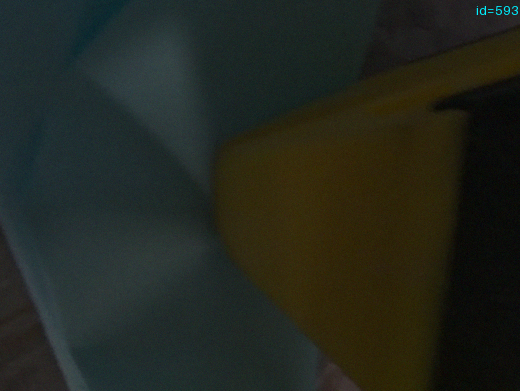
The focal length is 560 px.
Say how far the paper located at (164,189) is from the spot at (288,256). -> The direct distance between the paper located at (164,189) and the spot at (288,256) works out to 0.020 meters.
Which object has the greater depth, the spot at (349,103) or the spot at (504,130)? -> Of the spot at (349,103) and the spot at (504,130), the one farther from the camera is the spot at (349,103).
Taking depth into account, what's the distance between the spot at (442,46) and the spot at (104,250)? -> The distance of the spot at (442,46) from the spot at (104,250) is about 0.078 meters.
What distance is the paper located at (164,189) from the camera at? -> The camera is separated from the paper located at (164,189) by 0.077 meters.
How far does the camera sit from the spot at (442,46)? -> The spot at (442,46) is at a depth of 0.112 meters.
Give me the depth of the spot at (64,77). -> The spot at (64,77) has a depth from the camera of 0.068 meters.
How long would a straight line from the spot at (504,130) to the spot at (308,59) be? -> Between the spot at (504,130) and the spot at (308,59), the distance is 0.045 meters.
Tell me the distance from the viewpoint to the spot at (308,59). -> The spot at (308,59) is at a depth of 0.088 meters.
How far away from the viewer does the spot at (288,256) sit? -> From the lens, the spot at (288,256) is about 0.068 meters away.
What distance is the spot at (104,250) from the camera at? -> The spot at (104,250) is at a depth of 0.073 meters.
